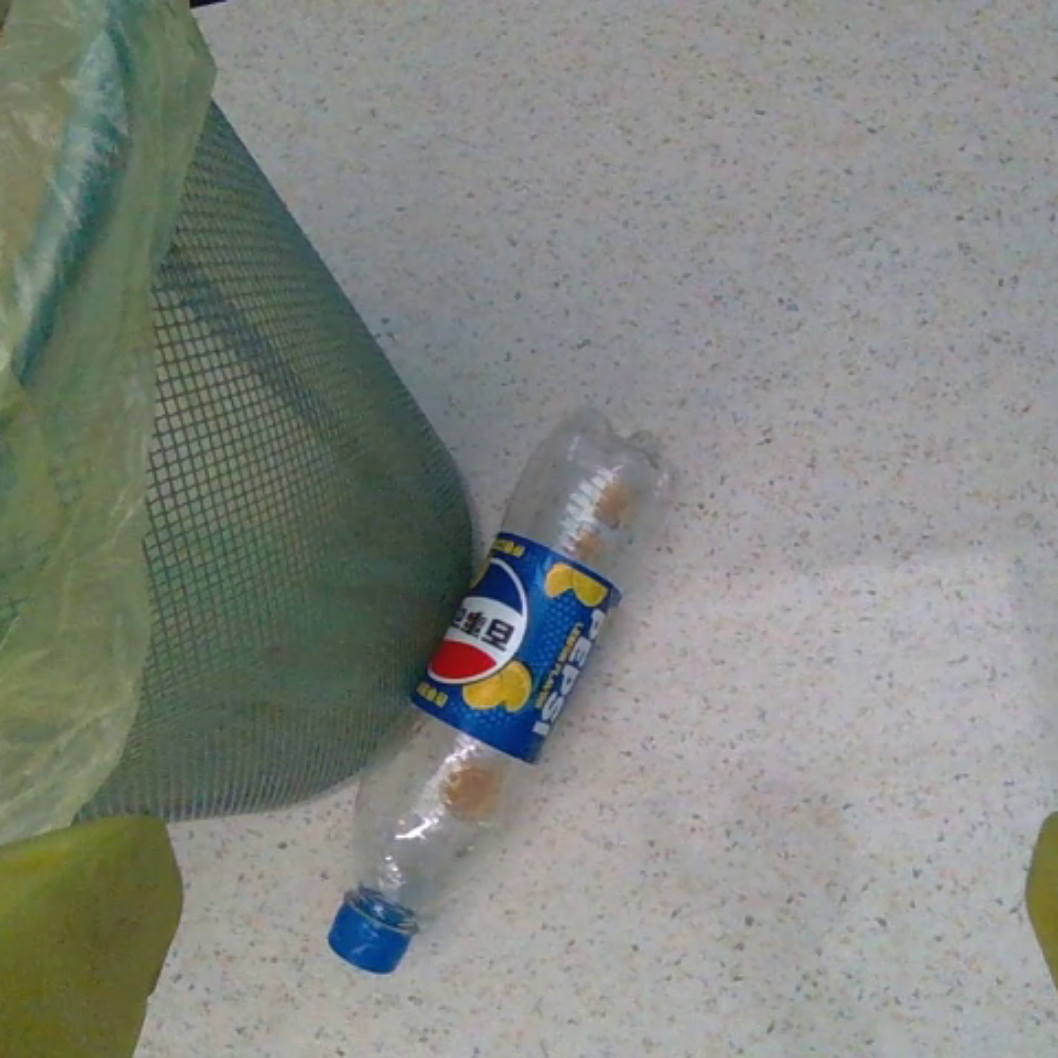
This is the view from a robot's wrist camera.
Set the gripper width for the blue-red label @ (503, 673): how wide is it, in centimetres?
approx. 5.4 centimetres

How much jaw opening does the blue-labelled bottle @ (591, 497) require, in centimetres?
approx. 5.4 centimetres

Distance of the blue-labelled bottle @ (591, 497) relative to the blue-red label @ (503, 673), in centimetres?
approx. 7.8 centimetres

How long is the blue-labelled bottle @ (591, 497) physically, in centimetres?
approx. 22.8 centimetres

